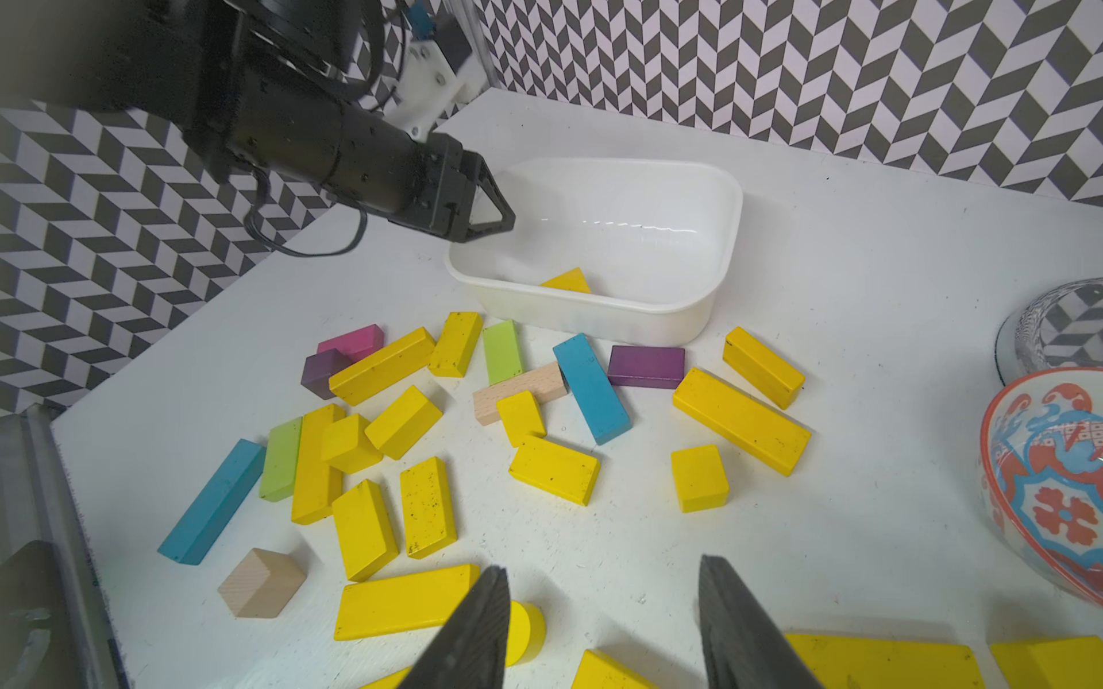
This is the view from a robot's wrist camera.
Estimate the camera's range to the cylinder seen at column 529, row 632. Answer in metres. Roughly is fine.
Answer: 0.22 metres
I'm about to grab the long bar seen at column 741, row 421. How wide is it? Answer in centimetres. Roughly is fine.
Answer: 3 centimetres
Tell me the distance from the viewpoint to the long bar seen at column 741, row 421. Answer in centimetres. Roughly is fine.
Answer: 27 centimetres
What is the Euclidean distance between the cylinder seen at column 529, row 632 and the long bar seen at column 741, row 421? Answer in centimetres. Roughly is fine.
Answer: 18 centimetres
